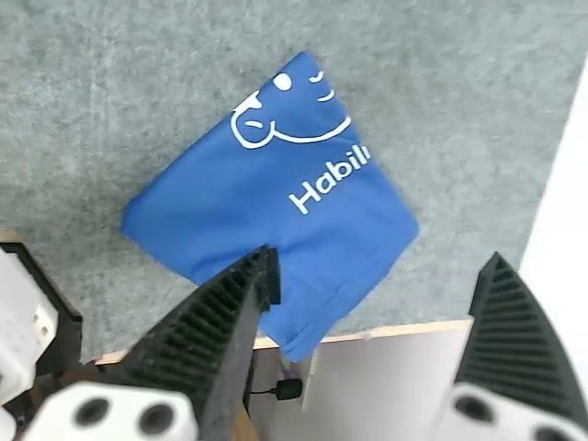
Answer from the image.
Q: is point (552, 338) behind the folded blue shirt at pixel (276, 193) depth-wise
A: no
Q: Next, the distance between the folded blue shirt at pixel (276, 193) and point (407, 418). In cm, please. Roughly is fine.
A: 61 cm
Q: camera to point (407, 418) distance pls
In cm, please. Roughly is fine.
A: 73 cm
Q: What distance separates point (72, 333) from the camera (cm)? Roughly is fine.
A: 27 cm
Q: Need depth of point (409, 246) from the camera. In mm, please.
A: 368 mm
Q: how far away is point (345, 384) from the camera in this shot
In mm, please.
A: 869 mm
